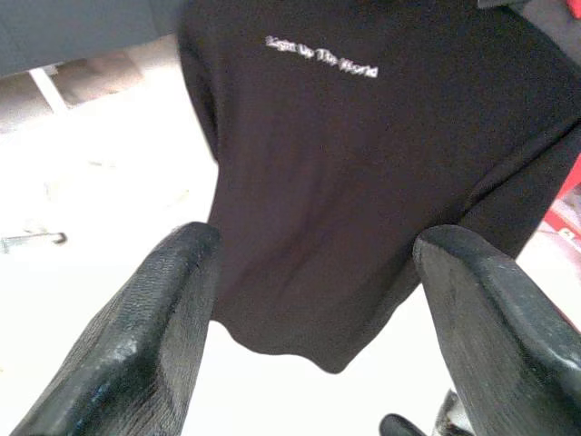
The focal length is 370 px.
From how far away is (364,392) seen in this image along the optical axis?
2.778ft

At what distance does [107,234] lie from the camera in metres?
1.030

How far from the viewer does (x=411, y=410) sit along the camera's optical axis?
0.828m

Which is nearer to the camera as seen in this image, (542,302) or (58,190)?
(542,302)

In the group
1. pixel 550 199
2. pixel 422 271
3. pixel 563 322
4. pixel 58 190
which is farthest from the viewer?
pixel 58 190

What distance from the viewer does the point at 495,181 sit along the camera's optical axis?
301 millimetres

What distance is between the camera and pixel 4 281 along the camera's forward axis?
0.949 meters

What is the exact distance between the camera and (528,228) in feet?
1.037

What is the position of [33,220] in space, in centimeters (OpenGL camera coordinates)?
(-75.0, -1.0, -105.3)

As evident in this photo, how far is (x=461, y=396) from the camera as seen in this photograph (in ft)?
0.257

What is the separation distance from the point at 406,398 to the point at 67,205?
1.056 meters

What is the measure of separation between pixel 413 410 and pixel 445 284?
884 millimetres

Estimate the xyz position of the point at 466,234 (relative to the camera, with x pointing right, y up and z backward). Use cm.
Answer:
(4.2, -0.4, -9.1)

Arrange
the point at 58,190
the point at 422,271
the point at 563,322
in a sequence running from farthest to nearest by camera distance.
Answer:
1. the point at 58,190
2. the point at 422,271
3. the point at 563,322

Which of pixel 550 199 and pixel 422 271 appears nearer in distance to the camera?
pixel 422 271

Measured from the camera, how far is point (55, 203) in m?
1.089

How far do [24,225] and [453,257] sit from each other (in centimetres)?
125.1

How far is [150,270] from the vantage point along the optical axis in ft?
0.232

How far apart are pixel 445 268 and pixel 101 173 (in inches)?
49.33

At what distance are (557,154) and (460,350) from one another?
0.270 m

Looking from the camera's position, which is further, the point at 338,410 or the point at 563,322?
the point at 338,410

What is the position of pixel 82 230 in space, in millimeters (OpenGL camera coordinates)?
(-599, -38, -1038)
